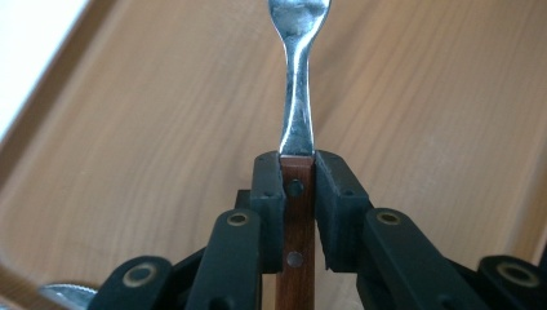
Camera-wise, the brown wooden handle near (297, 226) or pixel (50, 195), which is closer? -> brown wooden handle near (297, 226)
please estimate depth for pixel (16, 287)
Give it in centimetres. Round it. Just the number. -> 14
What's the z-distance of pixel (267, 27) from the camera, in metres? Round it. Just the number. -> 0.16
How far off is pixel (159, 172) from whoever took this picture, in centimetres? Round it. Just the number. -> 15
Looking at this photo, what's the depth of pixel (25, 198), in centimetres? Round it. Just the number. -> 15
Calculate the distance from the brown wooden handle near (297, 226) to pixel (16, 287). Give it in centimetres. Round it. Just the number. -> 15
